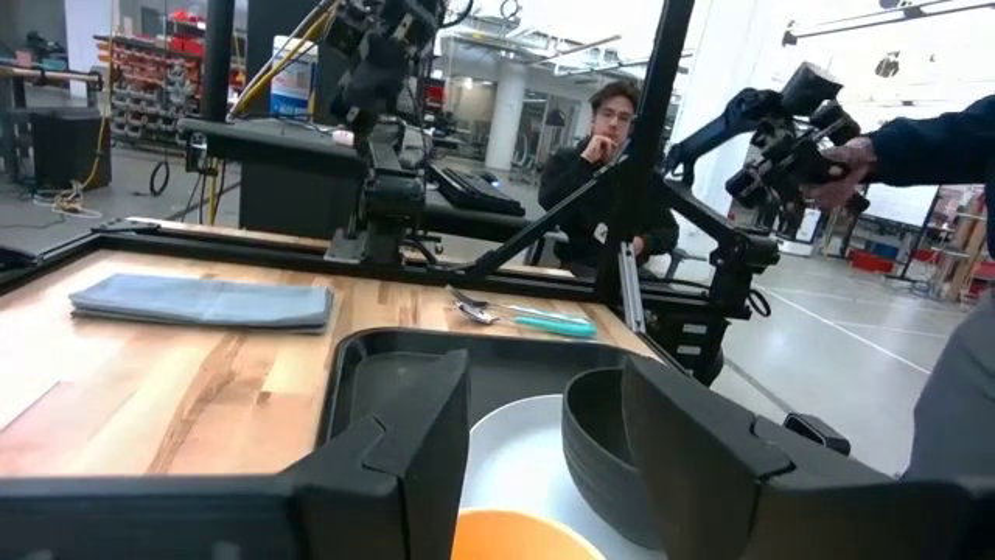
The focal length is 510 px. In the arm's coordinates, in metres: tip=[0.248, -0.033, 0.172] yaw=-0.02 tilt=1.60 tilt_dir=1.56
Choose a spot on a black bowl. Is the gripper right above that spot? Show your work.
Black bowl: pixel (610, 503)
Going straight down, the gripper lands: below the image
Error right in the image ≈ 0.079 m
Error up in the image ≈ 0.140 m
Image right, in the arm's axes = (cos(yaw), sin(yaw)) = (cos(-0.02), sin(-0.02)) = (1.000, -0.020)
Image up, in the arm's axes = (-sin(yaw), cos(yaw)) = (0.020, 1.000)
Move = error right × image right + error up × image up = 0.079 × (1.000, -0.020) + 0.140 × (0.020, 1.000) = (0.082, 0.138) m
Goal = tip + move = (0.248, -0.033) + (0.082, 0.138) = (0.330, 0.105) m
Distance to move = √(0.082² + 0.138²) = 0.161 m
Lined up (within 0.02 m)? 0.161 ≥ 0.02, so no
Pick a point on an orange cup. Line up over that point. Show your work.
Orange cup: pixel (499, 535)
Going straight down, the gripper lands: below the image
Error right in the image ≈ 0.011 m
Error up in the image ≈ 0.081 m
Image right, in the arm's axes = (cos(yaw), sin(yaw)) = (cos(-0.02), sin(-0.02)) = (1.000, -0.020)
Image up, in the arm's axes = (-sin(yaw), cos(yaw)) = (0.020, 1.000)
Move = error right × image right + error up × image up = 0.011 × (1.000, -0.020) + 0.081 × (0.020, 1.000) = (0.013, 0.081) m
Goal = tip + move = (0.248, -0.033) + (0.013, 0.081) = (0.261, 0.048) m
Distance to move = √(0.013² + 0.081²) = 0.082 m
Lined up to begin with (within 0.02 m)? 0.082 ≥ 0.02, so no
